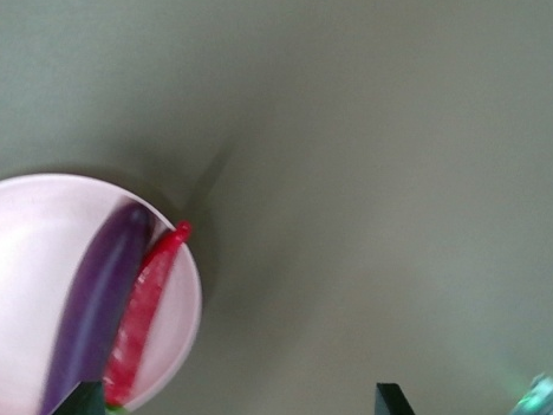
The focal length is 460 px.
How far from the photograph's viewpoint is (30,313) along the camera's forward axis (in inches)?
13.07

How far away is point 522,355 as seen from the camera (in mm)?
532

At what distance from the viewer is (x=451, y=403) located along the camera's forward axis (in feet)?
1.673

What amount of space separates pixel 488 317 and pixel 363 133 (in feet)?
0.860

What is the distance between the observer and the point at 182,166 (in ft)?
1.151

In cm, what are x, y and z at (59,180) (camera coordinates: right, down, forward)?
(-14.7, -1.8, 30.8)

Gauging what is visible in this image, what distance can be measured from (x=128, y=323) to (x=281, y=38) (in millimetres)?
246

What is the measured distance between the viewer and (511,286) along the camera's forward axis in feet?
1.633

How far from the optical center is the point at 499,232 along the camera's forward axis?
47.3 cm

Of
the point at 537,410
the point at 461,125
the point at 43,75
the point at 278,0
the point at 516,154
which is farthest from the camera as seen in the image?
the point at 537,410

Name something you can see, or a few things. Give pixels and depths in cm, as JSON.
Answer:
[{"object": "eggplant", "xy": [96, 298], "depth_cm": 31.0}, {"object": "chili", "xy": [144, 307], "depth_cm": 34.3}]

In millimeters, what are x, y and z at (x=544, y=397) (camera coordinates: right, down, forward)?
(333, 237, 563)

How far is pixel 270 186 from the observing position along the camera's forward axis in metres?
0.379

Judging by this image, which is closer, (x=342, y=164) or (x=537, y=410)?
(x=342, y=164)

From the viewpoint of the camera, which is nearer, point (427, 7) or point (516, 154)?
point (427, 7)

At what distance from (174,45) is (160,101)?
0.041 m

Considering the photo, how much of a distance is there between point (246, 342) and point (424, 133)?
247 mm

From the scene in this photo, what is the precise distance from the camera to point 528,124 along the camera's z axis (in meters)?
0.454
